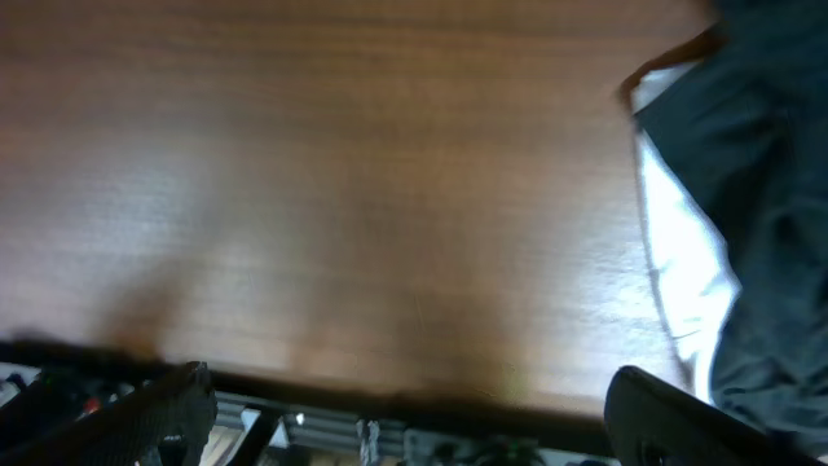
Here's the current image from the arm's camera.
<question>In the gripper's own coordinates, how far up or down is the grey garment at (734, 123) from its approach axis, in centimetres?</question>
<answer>3.0 up</answer>
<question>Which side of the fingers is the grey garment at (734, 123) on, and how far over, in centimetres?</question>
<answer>18.0 to the right</answer>
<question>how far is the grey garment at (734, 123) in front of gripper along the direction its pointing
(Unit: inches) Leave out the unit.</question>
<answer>6.5</answer>
